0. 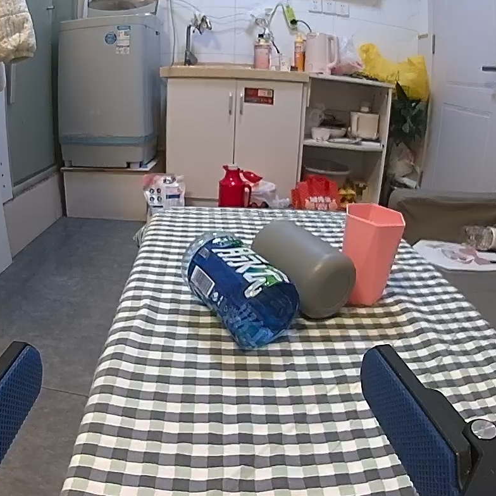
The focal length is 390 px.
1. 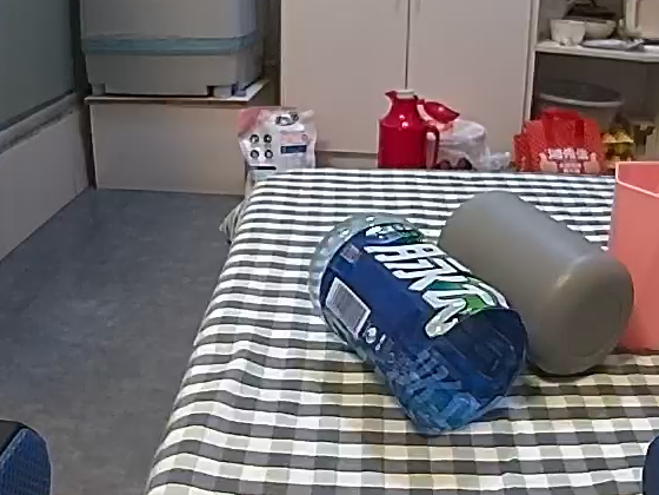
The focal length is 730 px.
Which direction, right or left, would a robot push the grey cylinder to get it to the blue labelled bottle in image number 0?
left
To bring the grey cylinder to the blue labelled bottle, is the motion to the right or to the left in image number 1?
left
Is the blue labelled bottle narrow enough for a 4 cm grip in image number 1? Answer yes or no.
no
